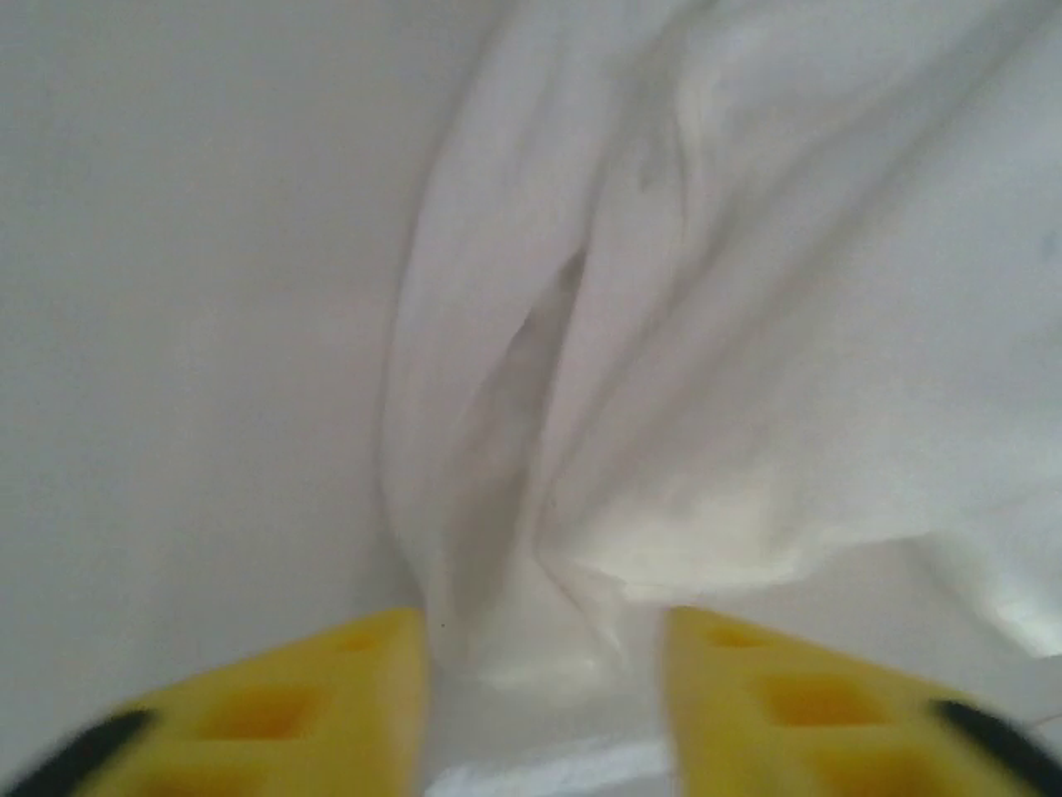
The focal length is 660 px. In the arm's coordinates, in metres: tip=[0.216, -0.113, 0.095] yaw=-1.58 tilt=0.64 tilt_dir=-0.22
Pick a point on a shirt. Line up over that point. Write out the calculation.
Shirt: at (550, 500)
Where the gripper would land: (497, 583)
Error right in the image ≈ 0.014 m
Error up in the image ≈ 0.021 m
Image right, in the arm's axes = (cos(yaw), sin(yaw)) = (cos(-1.58), sin(-1.58)) = (-0.009, -1.000)
Image up, in the arm's axes = (-sin(yaw), cos(yaw)) = (1.000, -0.009)
Move = error right × image right + error up × image up = 0.014 × (-0.009, -1.000) + 0.021 × (1.000, -0.009) = (0.021, -0.014) m
New position = tip + move = (0.216, -0.113) + (0.021, -0.014) = (0.237, -0.127) m
Length of the move = √(0.021² + (-0.014)²) = 0.025 m
Lined up to begin with (within 0.02 m)? 0.025 ≥ 0.02, so no
